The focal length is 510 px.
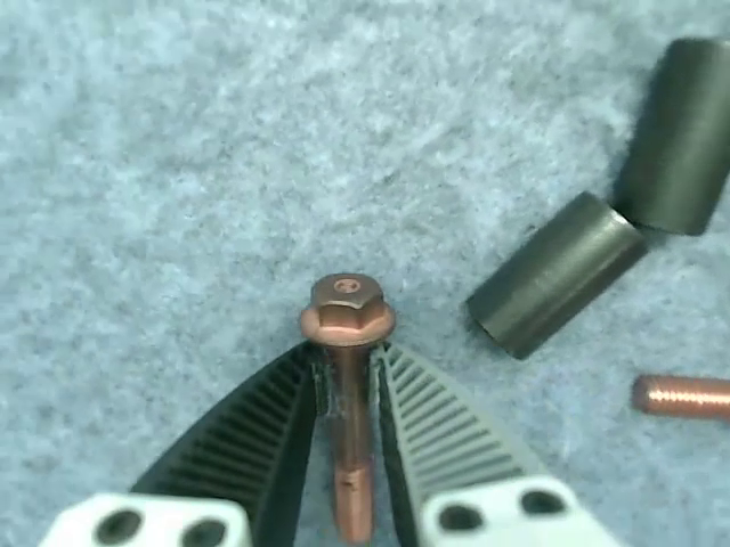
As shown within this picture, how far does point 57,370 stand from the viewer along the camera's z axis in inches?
4.85

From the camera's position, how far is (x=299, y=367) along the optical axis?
4.39 inches

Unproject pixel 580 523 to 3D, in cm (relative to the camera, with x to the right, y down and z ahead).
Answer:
(2.9, 3.4, 7.0)

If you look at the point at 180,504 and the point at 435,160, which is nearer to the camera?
the point at 180,504

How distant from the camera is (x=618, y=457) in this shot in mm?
128

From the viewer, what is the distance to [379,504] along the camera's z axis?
133 mm

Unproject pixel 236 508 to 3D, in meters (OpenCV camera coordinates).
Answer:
(-0.018, 0.034, 0.074)

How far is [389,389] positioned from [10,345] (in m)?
0.090

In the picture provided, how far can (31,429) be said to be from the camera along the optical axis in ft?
0.422

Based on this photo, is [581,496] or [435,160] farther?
[581,496]

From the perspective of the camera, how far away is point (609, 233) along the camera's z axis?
0.314 ft

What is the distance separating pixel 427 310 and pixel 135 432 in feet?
0.258

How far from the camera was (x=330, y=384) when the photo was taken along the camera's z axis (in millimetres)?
115

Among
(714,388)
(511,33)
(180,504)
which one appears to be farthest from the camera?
(714,388)

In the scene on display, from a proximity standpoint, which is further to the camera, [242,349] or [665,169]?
[242,349]

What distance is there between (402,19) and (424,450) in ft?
0.262

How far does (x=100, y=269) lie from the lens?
0.377ft

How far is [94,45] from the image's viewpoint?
0.329 ft

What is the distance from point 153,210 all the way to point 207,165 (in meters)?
0.016

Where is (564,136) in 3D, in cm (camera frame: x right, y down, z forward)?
(4.0, -2.8, 10.4)

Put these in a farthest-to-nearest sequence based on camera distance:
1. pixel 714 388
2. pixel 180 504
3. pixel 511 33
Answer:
pixel 714 388 > pixel 511 33 > pixel 180 504

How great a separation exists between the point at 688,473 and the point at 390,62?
122 millimetres
